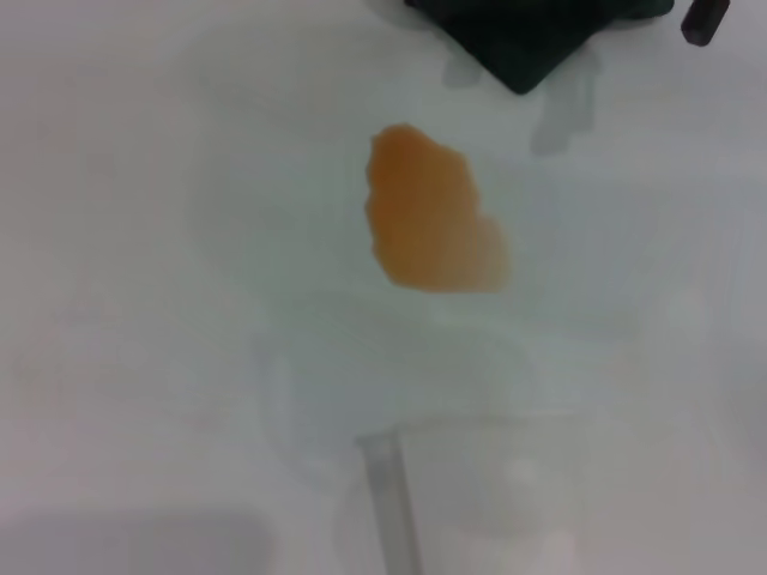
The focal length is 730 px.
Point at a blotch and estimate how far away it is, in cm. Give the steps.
Pixel: (428, 228)
Edges: (366, 208), (479, 208)
Size in the image = 479 - 366 = 113 px
Physical size ≈ 5.5 cm
Depth = focal length × physical size / size in the image = 730 × 5.5 / 113 = 35.5 cm
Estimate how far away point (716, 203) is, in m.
0.364
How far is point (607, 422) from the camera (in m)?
0.314
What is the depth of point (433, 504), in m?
0.293
